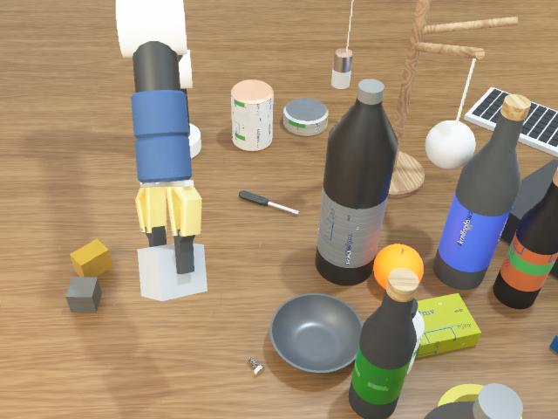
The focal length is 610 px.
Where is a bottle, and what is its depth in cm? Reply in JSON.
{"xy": [356, 188], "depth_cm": 76.0}
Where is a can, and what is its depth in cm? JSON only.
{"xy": [305, 117], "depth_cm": 113.5}
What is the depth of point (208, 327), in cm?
83.2
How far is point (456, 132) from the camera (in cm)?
80.8
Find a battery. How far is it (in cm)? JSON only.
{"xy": [342, 68], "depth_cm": 83.3}
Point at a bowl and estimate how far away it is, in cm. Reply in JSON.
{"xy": [316, 333], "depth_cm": 82.5}
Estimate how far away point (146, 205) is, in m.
0.672
